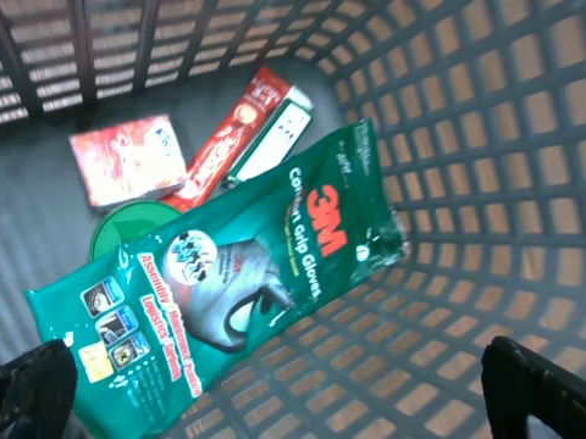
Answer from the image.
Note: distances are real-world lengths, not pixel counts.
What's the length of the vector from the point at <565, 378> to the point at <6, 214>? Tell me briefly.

Close to 32 centimeters.

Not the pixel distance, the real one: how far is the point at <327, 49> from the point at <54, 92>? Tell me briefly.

Looks like 22 centimeters.

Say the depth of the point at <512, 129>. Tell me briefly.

Roughly 27 centimeters from the viewpoint.

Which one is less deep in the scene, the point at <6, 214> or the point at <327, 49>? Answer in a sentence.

The point at <6, 214> is the nearer one.

